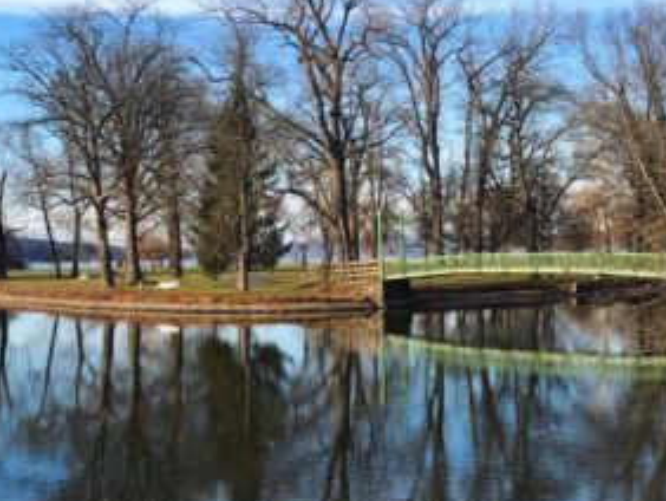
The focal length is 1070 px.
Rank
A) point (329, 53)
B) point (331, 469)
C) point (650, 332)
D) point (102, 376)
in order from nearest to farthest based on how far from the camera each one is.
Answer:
point (331, 469), point (102, 376), point (650, 332), point (329, 53)

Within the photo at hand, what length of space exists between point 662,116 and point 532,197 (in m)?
26.4

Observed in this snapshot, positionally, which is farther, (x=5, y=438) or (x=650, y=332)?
(x=650, y=332)

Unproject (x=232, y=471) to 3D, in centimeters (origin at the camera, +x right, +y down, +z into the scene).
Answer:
(-139, 306, 1472)

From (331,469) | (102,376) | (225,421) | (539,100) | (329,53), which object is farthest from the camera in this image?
(539,100)

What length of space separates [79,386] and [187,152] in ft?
80.5

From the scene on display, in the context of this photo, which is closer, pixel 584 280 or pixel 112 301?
pixel 112 301

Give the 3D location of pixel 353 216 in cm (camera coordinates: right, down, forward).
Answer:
(109, -188, 5956)

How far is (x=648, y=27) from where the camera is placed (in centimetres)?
5043

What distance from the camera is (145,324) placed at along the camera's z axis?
42.0 metres

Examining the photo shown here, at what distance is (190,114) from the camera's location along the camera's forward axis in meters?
48.9

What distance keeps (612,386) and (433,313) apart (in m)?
23.3

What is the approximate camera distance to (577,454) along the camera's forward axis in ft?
52.4

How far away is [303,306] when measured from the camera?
44831 mm

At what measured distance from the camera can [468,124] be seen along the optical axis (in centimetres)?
6005

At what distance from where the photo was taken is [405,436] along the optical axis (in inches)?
694

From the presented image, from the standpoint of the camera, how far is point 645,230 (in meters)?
28.4

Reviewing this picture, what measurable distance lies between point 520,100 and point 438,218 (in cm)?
819

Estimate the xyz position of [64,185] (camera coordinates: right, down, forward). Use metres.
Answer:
(-12.90, -3.12, 51.48)

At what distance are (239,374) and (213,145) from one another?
24090 mm

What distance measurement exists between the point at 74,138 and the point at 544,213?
97.1ft

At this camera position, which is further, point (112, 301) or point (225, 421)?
point (112, 301)

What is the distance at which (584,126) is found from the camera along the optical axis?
2183 inches
